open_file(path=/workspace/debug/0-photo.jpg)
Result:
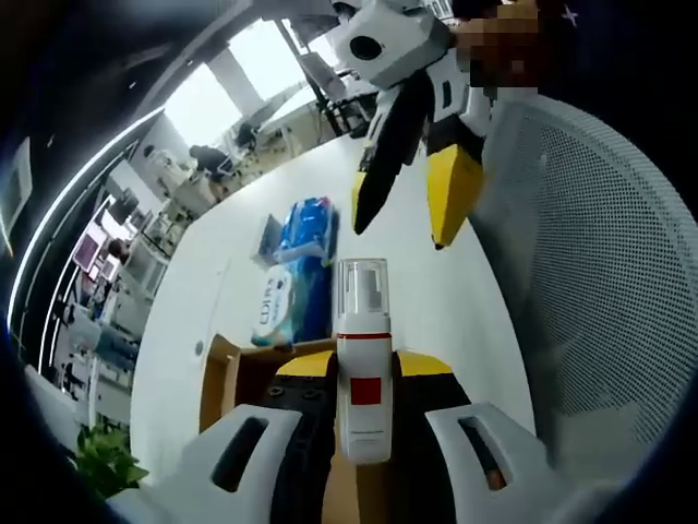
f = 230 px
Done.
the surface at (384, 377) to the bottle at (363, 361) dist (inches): 0.5
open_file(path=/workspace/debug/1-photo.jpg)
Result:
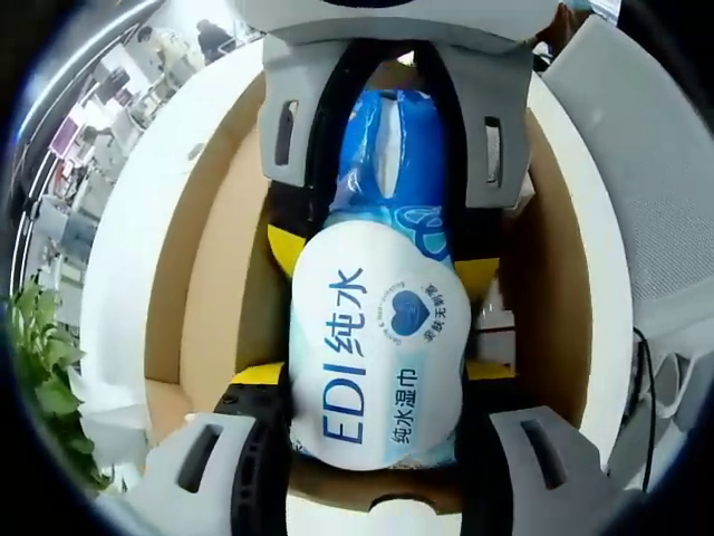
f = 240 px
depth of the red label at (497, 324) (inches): 5.0
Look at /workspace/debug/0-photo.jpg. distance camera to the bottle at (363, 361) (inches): 4.2
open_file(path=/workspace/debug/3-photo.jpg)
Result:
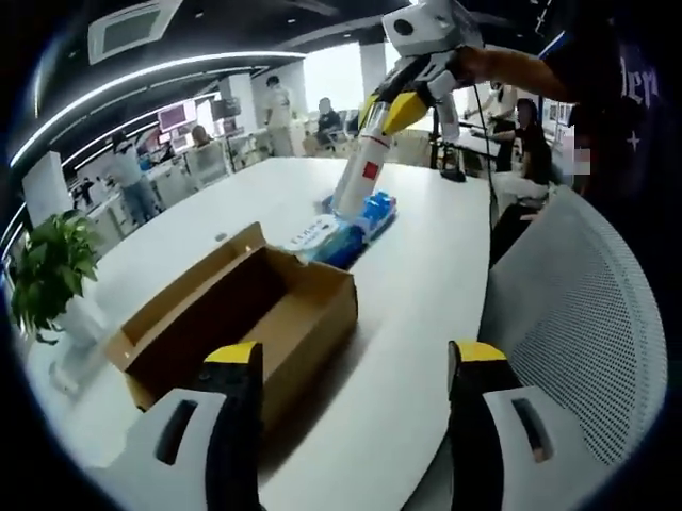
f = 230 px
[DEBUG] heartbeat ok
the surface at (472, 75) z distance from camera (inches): 7.6
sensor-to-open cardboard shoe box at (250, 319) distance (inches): 12.2
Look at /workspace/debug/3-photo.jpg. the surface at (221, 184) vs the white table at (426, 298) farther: surface at (221, 184)
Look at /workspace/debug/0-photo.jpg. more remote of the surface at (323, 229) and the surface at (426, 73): surface at (323, 229)
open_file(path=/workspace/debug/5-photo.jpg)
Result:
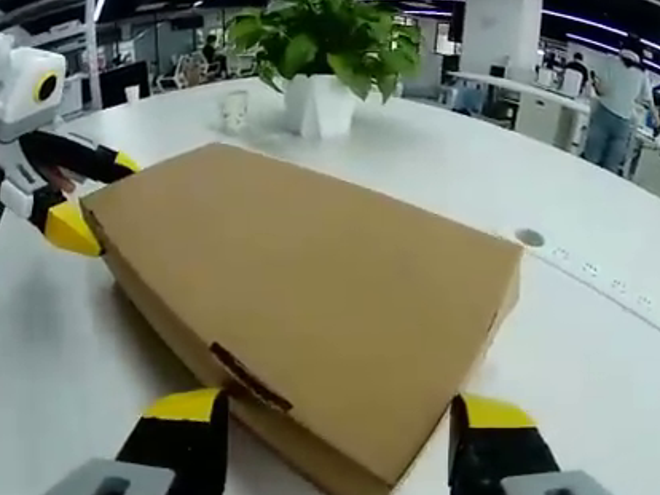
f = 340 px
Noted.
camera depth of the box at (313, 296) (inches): 5.3
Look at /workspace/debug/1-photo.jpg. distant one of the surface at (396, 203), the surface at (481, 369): surface at (396, 203)
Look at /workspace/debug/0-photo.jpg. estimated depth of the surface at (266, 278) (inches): 13.3
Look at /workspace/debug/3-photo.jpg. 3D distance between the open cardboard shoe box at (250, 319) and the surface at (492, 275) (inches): 16.5
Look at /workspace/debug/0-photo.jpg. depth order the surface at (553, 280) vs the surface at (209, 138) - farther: surface at (209, 138)
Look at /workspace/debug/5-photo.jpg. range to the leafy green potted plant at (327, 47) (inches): 20.1
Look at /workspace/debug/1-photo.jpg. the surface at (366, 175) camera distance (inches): 5.5
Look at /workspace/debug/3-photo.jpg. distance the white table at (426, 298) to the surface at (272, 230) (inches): 15.2
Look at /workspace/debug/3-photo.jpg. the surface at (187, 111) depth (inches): 84.3
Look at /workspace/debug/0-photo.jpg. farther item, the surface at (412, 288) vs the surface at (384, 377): surface at (412, 288)
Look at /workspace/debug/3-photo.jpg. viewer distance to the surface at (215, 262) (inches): 15.4
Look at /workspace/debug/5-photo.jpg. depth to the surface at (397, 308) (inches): 5.0
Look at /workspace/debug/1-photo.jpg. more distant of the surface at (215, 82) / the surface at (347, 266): surface at (215, 82)
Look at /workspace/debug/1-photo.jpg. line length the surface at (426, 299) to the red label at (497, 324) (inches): 2.9
